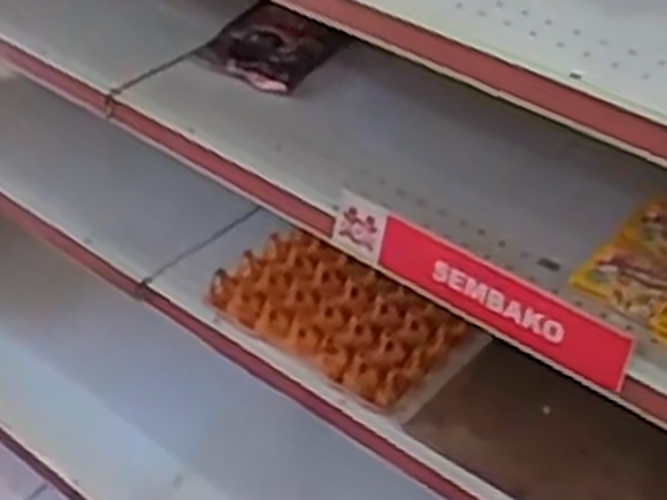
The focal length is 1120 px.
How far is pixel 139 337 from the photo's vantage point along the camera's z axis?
1.62 m

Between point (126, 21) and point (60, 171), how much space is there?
0.21m

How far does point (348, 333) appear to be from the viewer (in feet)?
4.29

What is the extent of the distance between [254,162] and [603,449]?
491mm

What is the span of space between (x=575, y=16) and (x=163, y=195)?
68.5cm

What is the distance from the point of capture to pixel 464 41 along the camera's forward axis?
85.2 centimetres

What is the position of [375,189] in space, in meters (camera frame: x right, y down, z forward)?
(0.041, -0.058, 1.078)

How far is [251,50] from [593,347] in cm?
54.3

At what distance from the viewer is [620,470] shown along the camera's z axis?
119.9 cm

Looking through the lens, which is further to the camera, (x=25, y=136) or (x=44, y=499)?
(x=44, y=499)

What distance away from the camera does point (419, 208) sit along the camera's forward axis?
3.417 feet

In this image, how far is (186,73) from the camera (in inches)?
48.94

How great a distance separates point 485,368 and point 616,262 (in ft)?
1.03

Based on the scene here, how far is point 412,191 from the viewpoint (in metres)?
1.10

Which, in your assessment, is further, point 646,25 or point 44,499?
point 44,499

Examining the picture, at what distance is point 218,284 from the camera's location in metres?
1.36

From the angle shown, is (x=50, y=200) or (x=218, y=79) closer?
(x=218, y=79)

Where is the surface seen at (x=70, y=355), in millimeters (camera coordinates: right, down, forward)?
(-384, 155, 1673)

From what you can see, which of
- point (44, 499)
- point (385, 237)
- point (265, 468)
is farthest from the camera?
point (44, 499)

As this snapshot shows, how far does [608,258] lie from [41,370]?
39.87 inches

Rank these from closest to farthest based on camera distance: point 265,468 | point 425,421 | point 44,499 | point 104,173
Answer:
1. point 425,421
2. point 104,173
3. point 265,468
4. point 44,499

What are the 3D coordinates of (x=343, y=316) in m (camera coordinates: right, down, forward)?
(0.012, 0.080, 1.333)

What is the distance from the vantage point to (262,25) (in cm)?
126.5
